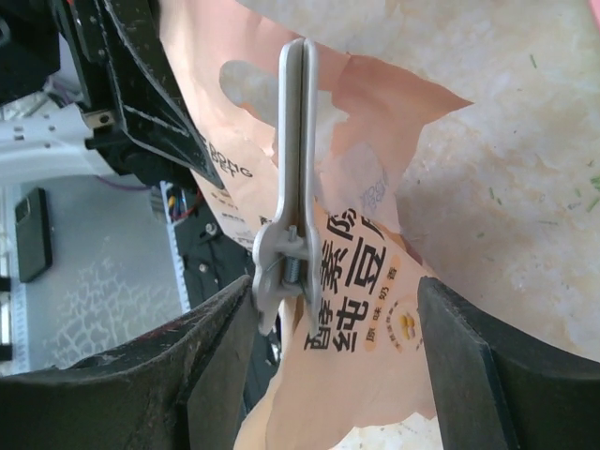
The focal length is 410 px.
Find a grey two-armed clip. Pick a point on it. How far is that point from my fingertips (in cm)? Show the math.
Where the fingertips would meet: pixel (341, 283), depth ≈ 14.9 cm
Grey two-armed clip: pixel (286, 248), depth ≈ 14.3 cm
Forward = object depth - fingertip depth = 14.3 - 14.9 = -0.6 cm
Right of the fingertips ≈ -1.9 cm
Down from the fingertips ≈ -1.3 cm
Straight-line distance = √(forward² + right² + down²) = √((-0.6)² + (-1.9)² + (-1.3)²) = 2.4 cm
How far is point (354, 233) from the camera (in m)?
0.199
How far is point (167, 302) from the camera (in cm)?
52.4
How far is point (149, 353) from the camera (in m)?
0.079
